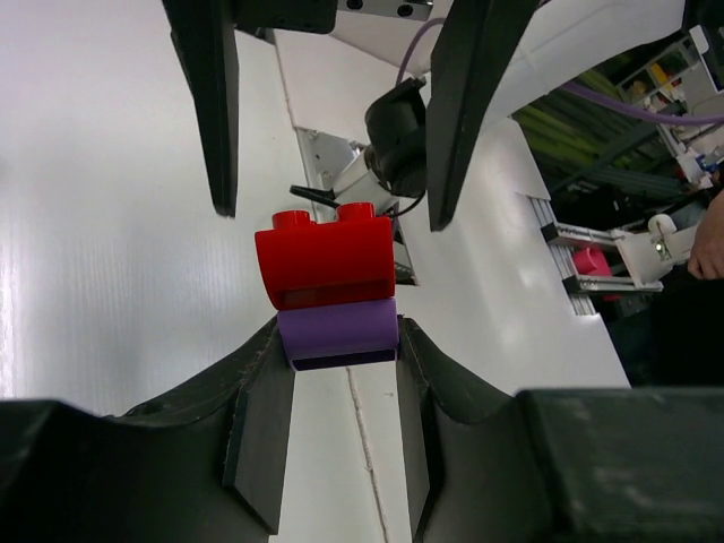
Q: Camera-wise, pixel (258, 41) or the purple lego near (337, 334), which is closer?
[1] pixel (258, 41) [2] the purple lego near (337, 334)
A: 2
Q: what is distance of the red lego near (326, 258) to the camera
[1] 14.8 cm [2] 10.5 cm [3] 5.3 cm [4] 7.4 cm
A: 2
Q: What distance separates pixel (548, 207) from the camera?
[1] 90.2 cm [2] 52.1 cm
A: 1
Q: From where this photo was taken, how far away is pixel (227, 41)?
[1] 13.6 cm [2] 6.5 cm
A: 1
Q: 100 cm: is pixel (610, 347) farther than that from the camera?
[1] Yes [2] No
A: 2
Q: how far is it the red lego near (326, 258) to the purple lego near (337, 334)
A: 2.4 cm
